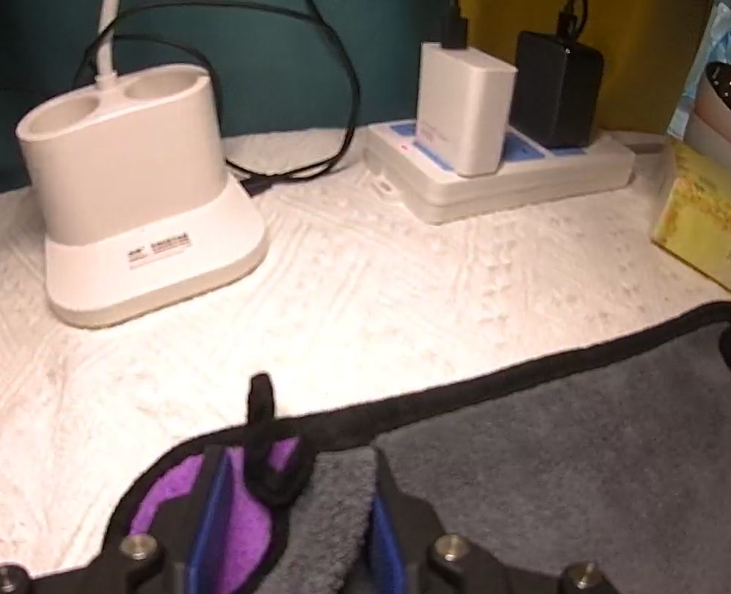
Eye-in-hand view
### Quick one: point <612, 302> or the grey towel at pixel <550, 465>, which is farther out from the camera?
point <612, 302>

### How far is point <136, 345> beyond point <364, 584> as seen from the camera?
about 2 in

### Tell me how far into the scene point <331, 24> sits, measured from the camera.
about 8 in

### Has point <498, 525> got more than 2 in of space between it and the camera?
yes

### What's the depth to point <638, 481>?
about 5 in

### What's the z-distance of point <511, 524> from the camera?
about 4 in

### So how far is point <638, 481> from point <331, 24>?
about 10 in

